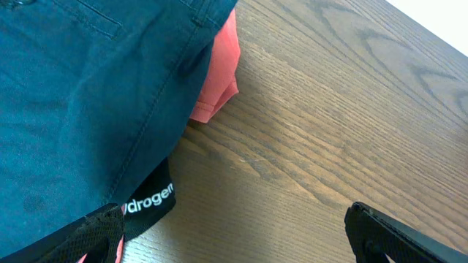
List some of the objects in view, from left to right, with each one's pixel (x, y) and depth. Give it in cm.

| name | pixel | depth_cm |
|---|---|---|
| dark teal denim garment | [95, 94] | 16.8 |
| black fabric | [155, 196] | 18.0 |
| pink cloth | [220, 85] | 22.7 |

